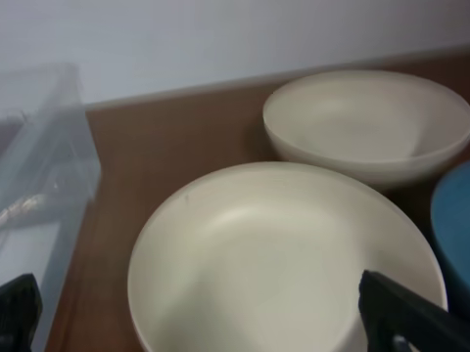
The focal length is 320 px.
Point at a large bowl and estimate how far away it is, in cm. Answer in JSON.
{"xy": [376, 125], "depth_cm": 39.9}
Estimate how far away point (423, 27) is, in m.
0.522
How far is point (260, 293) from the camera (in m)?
0.250
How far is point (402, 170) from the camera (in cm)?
27.9
